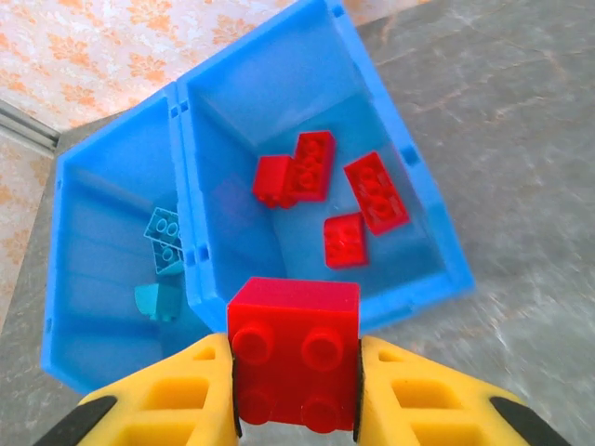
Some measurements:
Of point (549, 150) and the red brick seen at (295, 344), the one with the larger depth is point (549, 150).
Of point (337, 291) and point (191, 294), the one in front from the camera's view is point (337, 291).
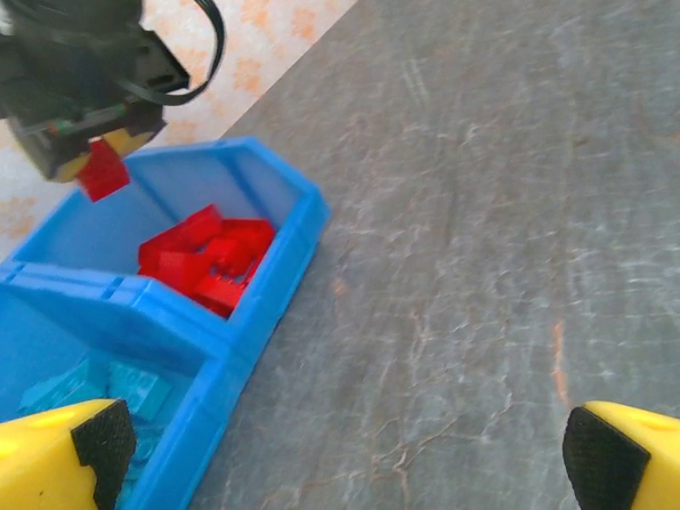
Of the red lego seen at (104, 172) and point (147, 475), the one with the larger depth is the red lego seen at (104, 172).
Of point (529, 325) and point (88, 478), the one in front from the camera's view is point (88, 478).
